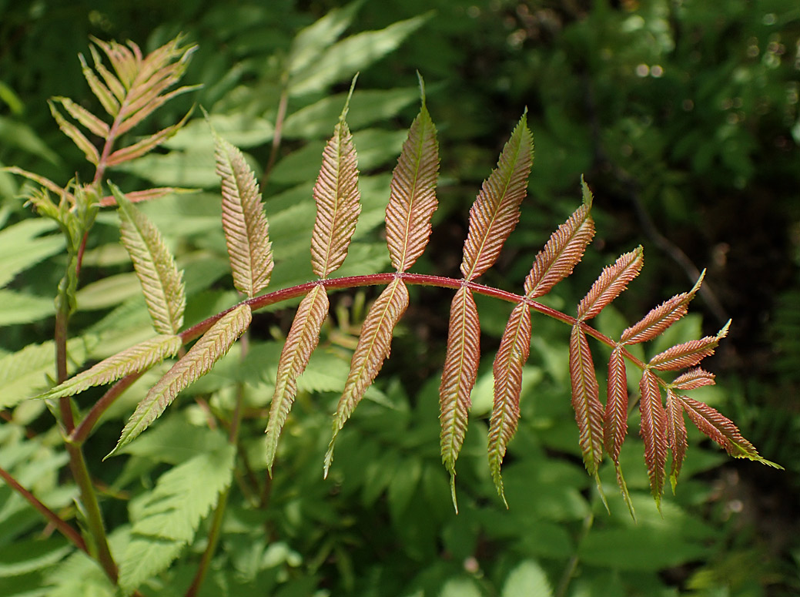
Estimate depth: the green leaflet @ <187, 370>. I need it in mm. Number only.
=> 186
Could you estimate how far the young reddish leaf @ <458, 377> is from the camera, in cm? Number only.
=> 19.1
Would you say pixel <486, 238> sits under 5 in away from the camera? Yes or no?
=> No
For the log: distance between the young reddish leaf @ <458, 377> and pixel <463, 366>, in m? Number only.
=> 0.003
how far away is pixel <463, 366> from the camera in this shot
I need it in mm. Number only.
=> 192
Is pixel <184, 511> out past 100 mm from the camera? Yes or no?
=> Yes
